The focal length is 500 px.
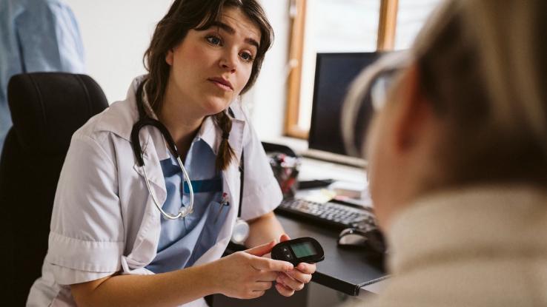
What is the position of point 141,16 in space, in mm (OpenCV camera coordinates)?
(-607, -629, 2311)

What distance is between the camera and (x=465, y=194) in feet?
1.07

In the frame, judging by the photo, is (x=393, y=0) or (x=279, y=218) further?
(x=393, y=0)

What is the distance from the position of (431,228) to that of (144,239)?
0.82 metres

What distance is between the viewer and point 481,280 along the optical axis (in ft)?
1.03

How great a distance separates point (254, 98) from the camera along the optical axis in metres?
2.65

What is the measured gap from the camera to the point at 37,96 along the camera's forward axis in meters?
1.19

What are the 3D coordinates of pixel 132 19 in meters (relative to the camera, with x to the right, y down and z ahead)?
(-0.64, -0.61, 2.28)

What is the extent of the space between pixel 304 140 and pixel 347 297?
111 centimetres

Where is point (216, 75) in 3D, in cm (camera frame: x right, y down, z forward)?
(-13, -17, 112)

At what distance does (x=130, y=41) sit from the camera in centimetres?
230

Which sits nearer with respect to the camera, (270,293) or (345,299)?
(270,293)

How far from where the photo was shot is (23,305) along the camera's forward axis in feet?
3.97

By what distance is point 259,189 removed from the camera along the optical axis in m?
1.36

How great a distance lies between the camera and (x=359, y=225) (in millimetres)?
1274

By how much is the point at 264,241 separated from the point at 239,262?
34cm

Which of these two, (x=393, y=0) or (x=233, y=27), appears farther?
(x=393, y=0)

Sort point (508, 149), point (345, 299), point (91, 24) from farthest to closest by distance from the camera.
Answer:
1. point (91, 24)
2. point (345, 299)
3. point (508, 149)

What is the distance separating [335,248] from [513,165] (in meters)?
0.89

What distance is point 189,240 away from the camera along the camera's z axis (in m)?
1.18

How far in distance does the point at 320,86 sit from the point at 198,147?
59 cm

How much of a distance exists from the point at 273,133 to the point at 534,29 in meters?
2.47

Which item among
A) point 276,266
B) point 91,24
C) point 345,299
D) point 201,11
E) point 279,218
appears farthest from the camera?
point 91,24
